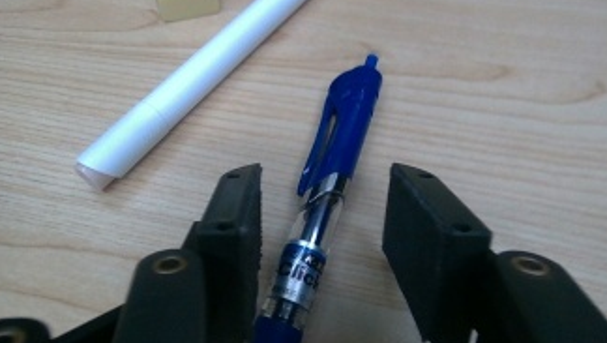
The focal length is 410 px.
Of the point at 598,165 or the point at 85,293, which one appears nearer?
the point at 85,293

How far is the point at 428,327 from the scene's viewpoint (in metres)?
0.076

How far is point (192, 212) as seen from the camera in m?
0.117

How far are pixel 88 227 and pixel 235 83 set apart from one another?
67 mm

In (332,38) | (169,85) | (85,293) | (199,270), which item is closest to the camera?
(199,270)

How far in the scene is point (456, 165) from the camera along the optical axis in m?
0.130

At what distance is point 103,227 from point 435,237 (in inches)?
3.55

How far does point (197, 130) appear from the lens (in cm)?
13.2

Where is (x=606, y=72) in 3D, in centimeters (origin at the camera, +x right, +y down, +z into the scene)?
(11.0, -3.6, 15.4)

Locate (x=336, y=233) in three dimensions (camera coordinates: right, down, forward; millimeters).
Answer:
(9, 18, 116)

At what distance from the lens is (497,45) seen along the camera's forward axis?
0.522 ft

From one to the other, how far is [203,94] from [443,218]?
3.57 inches

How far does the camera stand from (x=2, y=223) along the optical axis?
0.112m

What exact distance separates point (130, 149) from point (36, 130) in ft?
0.133

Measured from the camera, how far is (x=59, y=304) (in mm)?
102

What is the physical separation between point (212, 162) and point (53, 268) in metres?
0.053

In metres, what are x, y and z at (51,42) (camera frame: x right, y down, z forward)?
(-0.096, -0.049, 0.151)

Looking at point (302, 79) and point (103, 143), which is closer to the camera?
point (103, 143)

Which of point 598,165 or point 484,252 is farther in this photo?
point 598,165

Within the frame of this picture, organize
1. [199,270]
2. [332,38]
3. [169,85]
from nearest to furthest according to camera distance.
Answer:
[199,270], [169,85], [332,38]

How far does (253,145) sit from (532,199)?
87 mm

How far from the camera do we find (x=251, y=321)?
92 millimetres

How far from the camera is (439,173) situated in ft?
0.420
